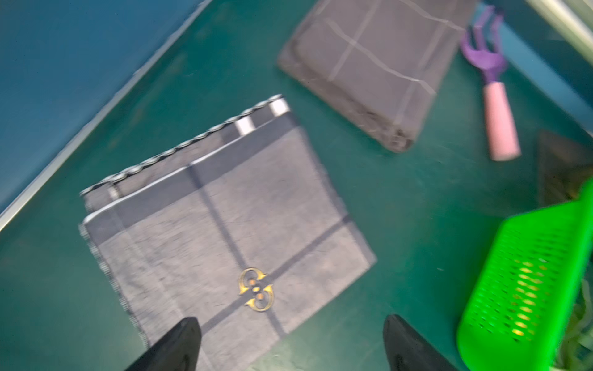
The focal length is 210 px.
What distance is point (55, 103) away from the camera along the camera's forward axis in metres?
0.182

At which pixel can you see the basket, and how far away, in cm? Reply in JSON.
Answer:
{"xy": [526, 276], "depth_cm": 20.7}

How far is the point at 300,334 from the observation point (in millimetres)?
209

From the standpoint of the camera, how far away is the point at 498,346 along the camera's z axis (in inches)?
7.46

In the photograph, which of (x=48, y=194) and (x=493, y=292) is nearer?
(x=48, y=194)

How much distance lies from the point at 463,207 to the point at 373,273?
5.74 inches

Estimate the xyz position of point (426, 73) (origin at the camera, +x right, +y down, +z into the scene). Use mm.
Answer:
(162, -133, 252)

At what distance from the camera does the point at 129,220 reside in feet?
0.617

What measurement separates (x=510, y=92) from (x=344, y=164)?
0.286m

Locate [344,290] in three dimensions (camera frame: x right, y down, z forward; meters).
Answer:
(0.054, 0.101, 0.223)

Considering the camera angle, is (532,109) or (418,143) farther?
(532,109)

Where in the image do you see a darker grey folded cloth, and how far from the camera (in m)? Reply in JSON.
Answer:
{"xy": [372, 70], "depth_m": 0.246}

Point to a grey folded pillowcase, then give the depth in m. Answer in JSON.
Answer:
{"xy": [231, 225], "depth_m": 0.205}

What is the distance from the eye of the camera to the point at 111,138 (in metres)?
0.194

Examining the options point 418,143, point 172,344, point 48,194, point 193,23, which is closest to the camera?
point 172,344

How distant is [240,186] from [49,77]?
18.3 centimetres

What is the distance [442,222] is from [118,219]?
347 millimetres

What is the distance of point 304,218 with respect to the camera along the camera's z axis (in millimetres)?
219

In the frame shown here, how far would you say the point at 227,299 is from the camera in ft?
0.647

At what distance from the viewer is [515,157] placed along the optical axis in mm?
288
